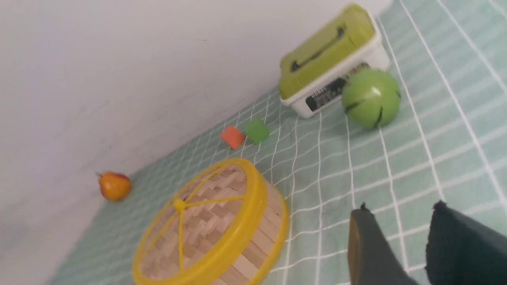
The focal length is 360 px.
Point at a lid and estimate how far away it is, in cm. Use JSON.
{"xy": [347, 33], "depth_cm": 56.6}
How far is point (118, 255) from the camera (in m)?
0.824
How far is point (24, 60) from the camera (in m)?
0.887
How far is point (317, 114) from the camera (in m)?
0.636
